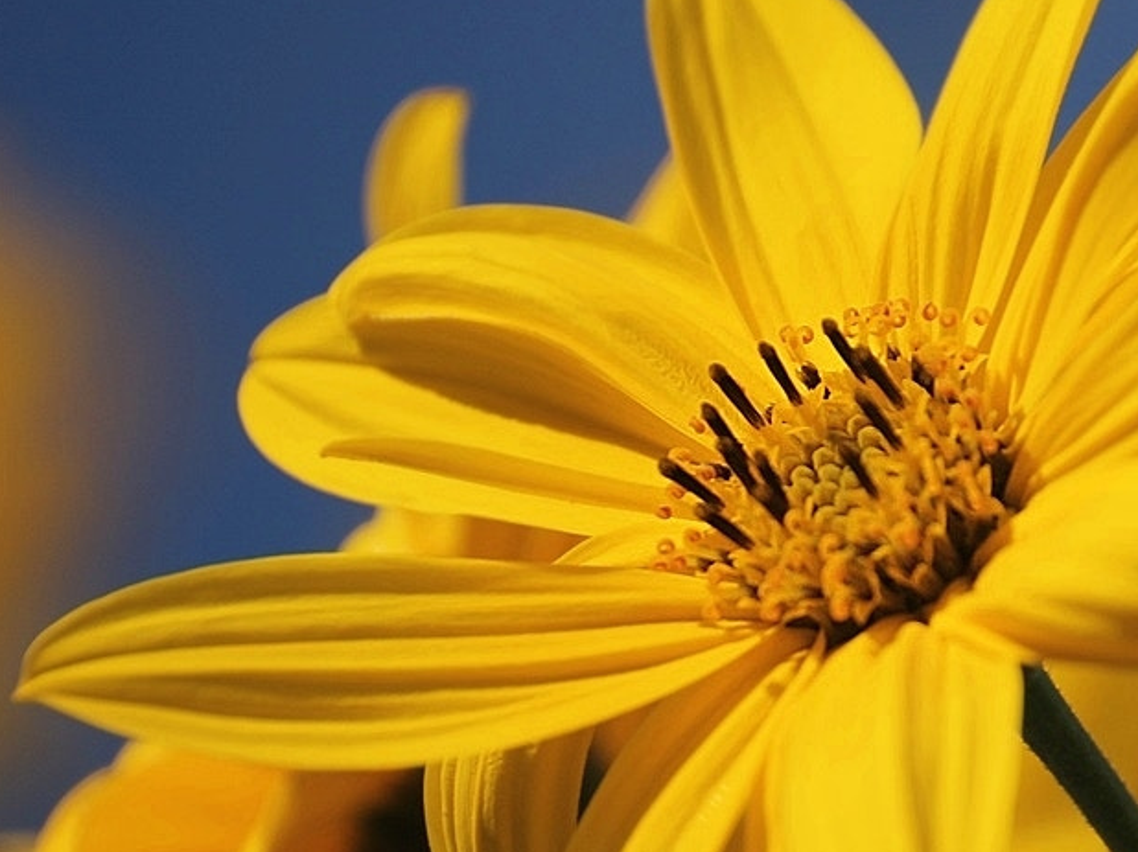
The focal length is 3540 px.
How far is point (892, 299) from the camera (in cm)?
18.5
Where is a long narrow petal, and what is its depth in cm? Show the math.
Pixel: (378, 654)
Edge pixels: (26, 668), (755, 641)
Span in the image = sqrt((755 - 26)^2 + (668 - 641)^2) = 729 px
True span: about 3.4 cm
Depth = focal length * true span / span in the image = 3540 * 3.4 / 729 = 16.5 cm
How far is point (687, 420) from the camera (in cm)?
18.7
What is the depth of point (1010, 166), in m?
0.178
